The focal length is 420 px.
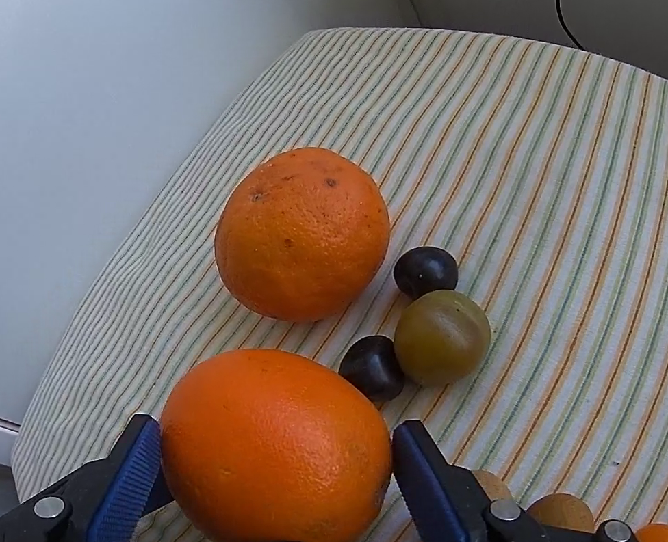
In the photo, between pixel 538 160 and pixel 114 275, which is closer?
pixel 538 160

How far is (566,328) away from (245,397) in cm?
11.1

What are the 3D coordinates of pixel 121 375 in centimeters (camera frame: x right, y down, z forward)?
(-12.4, 6.0, 21.9)

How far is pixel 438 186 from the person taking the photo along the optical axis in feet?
0.62

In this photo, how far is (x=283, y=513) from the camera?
0.285 ft

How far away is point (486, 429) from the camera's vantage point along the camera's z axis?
0.424 feet

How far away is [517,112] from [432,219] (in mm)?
76

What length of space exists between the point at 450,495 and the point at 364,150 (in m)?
0.18

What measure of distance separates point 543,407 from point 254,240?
0.12 metres

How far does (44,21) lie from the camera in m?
0.20

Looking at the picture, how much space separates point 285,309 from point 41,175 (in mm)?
217

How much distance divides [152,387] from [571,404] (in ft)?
0.64

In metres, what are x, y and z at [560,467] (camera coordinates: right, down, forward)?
(0.076, 0.060, 0.111)

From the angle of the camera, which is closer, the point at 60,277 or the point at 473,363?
the point at 473,363

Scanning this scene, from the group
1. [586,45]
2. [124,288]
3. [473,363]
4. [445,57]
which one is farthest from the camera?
[586,45]

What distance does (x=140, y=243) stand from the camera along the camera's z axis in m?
0.28

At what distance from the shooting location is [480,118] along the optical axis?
195mm

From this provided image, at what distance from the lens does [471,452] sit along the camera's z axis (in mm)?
127

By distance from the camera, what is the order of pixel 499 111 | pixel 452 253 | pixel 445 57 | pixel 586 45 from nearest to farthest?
1. pixel 452 253
2. pixel 499 111
3. pixel 445 57
4. pixel 586 45

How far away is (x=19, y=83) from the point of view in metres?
0.20

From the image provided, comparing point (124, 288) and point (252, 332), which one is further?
point (124, 288)

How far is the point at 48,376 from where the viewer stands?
26.1 cm

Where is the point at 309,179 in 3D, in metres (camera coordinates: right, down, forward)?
(-0.008, -0.034, 0.152)
